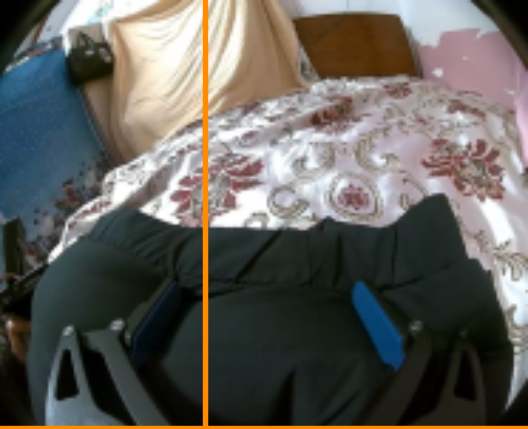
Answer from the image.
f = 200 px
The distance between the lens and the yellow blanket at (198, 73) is 774mm.
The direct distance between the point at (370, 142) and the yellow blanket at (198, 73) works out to 946mm.
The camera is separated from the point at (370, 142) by 268mm.
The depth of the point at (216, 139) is 464mm.
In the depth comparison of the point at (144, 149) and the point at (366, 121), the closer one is the point at (366, 121).
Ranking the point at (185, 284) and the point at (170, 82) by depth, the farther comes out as the point at (170, 82).
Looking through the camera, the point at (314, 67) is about 930mm away.
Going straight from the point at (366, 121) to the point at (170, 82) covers 985mm.
